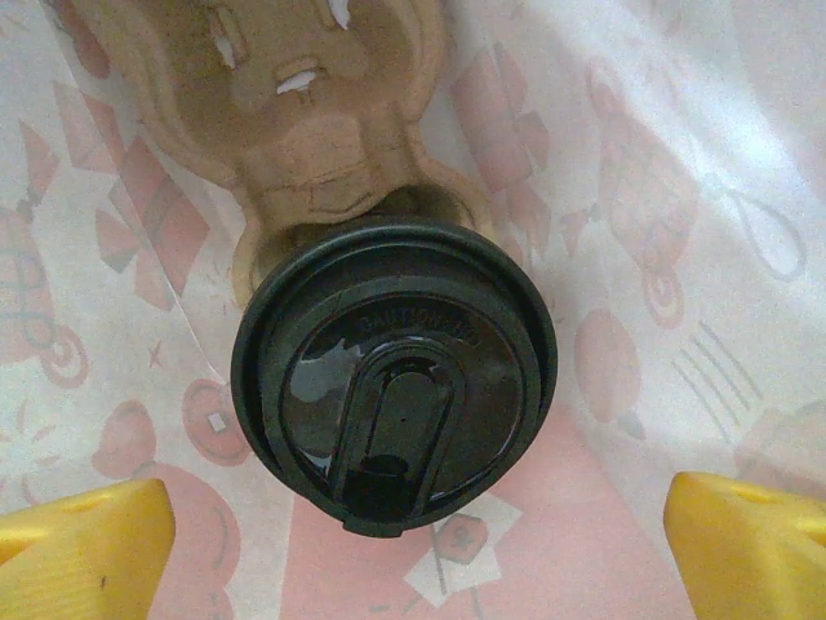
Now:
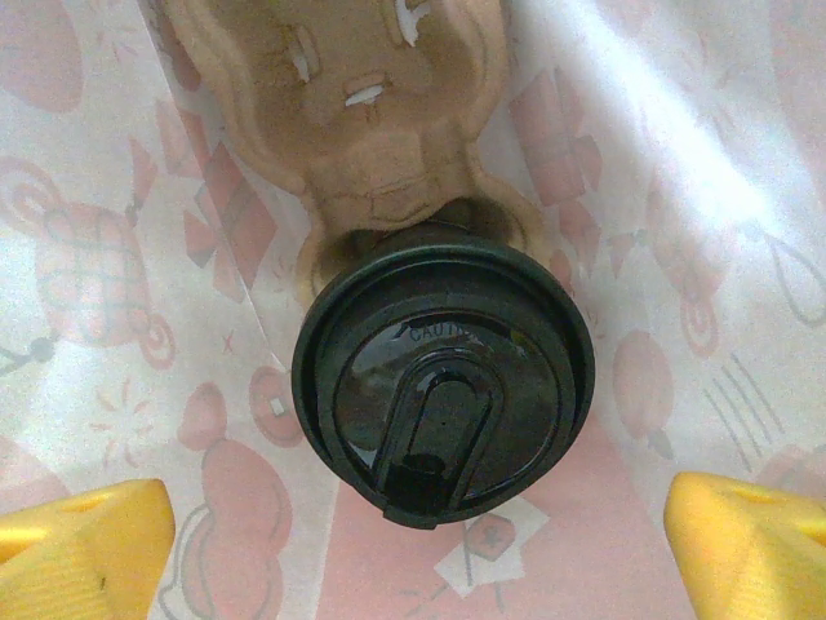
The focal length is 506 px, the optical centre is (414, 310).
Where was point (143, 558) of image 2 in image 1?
on the gripper
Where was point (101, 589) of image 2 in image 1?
on the gripper
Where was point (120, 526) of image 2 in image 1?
on the gripper
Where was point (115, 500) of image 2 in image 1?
on the gripper
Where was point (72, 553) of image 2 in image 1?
on the gripper
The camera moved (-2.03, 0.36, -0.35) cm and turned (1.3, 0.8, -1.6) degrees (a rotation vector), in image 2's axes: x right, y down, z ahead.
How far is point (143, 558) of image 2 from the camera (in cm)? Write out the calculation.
Match in image 1: it moves with the camera, so can't triangulate
Depth ~ 8.5 cm
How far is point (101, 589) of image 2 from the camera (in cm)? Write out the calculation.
Match in image 1: it moves with the camera, so can't triangulate
Depth ~ 7.5 cm
